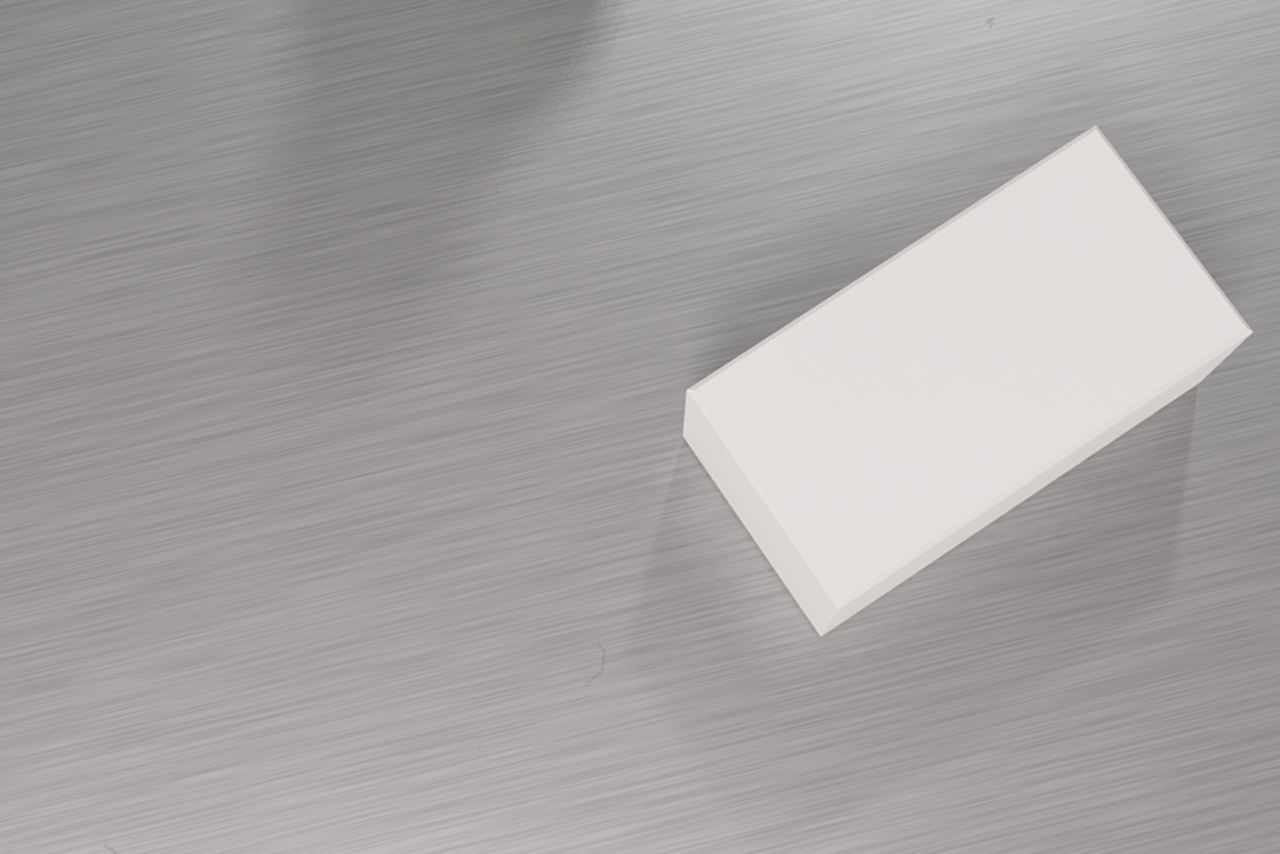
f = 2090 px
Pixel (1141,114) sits 349 mm from the camera.
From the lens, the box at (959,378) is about 305 mm away.
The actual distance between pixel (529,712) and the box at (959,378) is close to 85 mm.
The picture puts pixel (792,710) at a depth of 326 mm.
